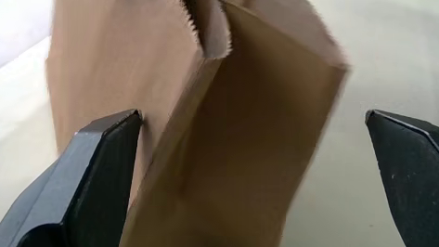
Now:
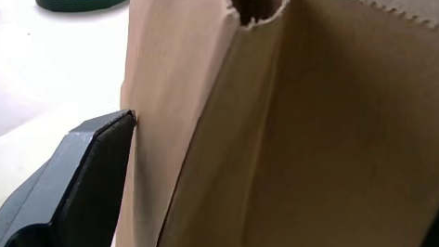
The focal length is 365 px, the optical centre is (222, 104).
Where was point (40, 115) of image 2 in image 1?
out of view
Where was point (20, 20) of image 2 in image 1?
out of view
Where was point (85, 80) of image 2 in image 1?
[1, 55]
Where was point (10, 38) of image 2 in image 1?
out of view
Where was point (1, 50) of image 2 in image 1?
out of view
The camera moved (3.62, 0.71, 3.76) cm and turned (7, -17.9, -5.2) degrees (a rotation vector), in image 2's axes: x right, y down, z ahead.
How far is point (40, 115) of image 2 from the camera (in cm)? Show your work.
Match in image 1: out of view, so can't triangulate
Estimated depth ≈ 27.0 cm
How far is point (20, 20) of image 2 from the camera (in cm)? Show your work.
Match in image 1: out of view, so can't triangulate
Estimated depth ≈ 41.2 cm
